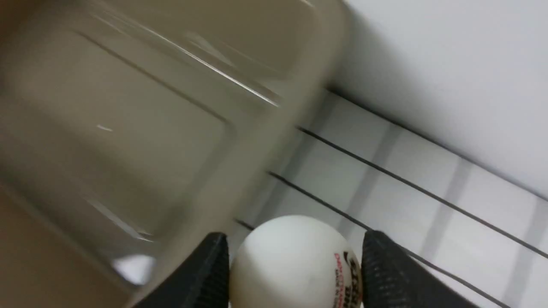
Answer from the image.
1. Guess how far pixel (459, 64) is from the lens. Round it.
About 20 centimeters
2. Figure out whether pixel (398, 158) or pixel (372, 235) is nearer the camera.
Pixel (372, 235)
3. distance from camera to pixel (304, 128)? Round it.
About 28 centimeters
4. what depth is pixel (265, 146) at
Round it.
About 18 centimeters
5. I'd like the distance from the camera to pixel (164, 146). Round it.
About 28 centimeters
